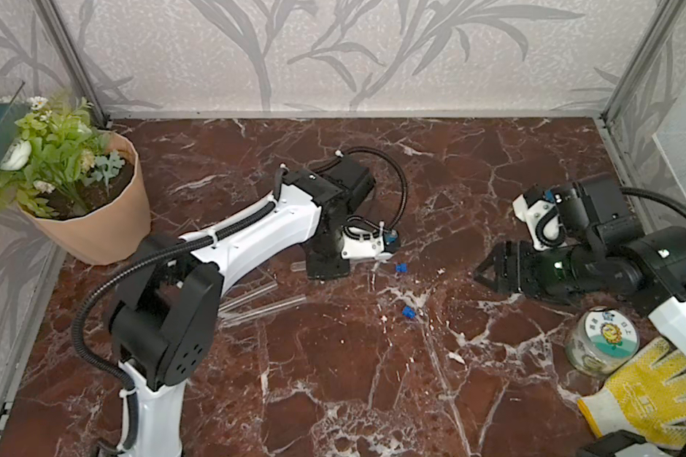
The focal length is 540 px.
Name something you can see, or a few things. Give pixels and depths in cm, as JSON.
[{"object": "terracotta pot with green plant", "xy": [84, 190], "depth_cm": 95.4}, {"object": "yellow work glove", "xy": [638, 398], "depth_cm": 83.3}]
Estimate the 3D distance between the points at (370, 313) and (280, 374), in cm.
18.1
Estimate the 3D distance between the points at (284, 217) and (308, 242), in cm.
16.1
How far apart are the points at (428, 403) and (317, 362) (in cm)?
18.6
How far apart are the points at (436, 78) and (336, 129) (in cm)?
25.0
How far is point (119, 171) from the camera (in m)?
0.935
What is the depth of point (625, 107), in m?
1.220
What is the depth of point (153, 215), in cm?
105.4
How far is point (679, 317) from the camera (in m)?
0.473
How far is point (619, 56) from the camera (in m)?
1.154
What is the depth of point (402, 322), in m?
0.920
